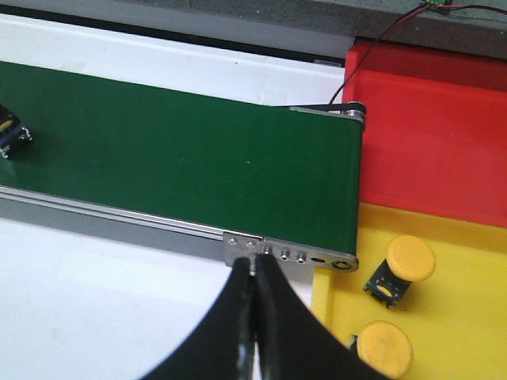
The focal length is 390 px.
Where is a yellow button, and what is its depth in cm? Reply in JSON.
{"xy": [410, 257], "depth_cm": 30.8}
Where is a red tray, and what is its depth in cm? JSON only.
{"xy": [436, 144], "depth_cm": 47.4}
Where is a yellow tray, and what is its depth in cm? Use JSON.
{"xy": [451, 314], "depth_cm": 36.0}
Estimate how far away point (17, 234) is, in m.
0.40
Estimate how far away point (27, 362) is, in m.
0.33
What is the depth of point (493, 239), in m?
0.39
